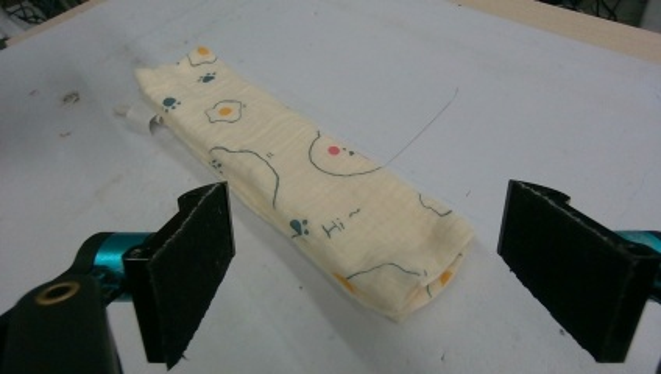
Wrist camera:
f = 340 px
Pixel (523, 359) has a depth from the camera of 0.160 m.
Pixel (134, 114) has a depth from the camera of 0.288 m.
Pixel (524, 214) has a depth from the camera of 0.089 m.
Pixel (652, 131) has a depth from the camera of 0.224 m.
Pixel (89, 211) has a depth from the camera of 0.248 m.
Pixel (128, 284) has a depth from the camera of 0.065 m.
